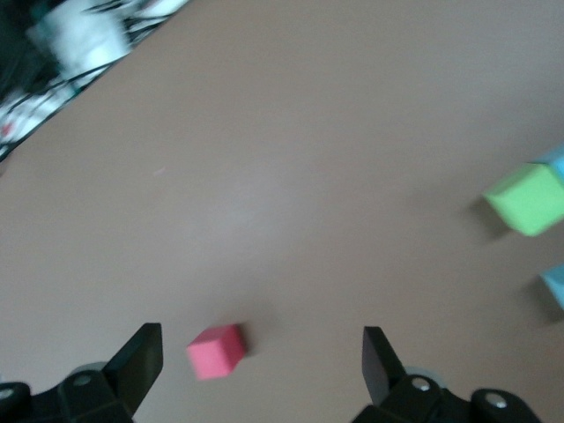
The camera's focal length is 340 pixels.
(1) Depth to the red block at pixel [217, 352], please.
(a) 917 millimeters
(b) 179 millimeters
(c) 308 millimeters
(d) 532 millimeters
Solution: d
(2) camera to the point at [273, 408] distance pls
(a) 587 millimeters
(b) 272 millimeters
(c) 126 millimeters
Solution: a
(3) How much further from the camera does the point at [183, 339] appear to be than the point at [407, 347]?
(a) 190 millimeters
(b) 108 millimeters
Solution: b
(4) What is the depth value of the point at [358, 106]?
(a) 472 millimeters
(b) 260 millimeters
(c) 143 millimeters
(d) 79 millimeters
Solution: a
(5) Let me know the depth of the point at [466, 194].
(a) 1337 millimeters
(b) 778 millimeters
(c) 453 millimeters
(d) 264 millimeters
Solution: c
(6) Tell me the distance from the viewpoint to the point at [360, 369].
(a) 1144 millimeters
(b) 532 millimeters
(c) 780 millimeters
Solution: b
